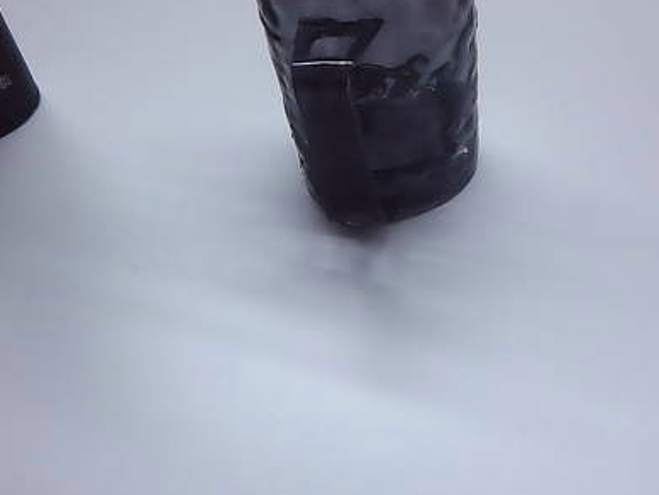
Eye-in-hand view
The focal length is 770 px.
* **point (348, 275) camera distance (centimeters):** 28
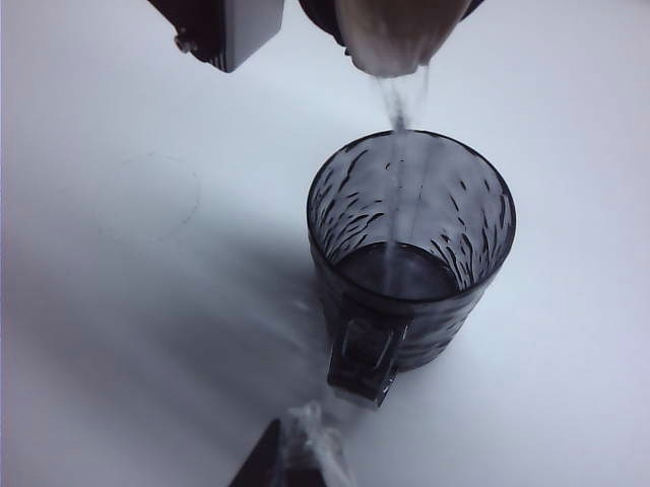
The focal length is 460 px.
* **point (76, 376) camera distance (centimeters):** 24
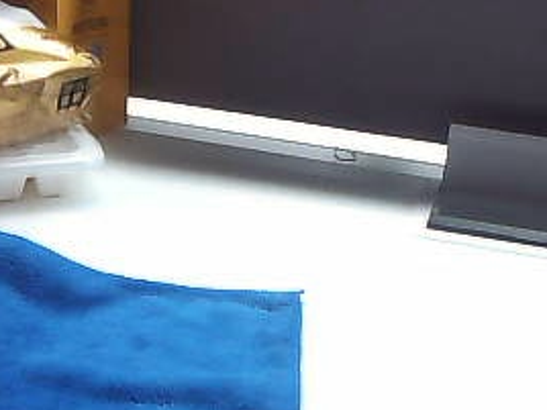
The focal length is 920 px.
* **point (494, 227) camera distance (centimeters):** 68
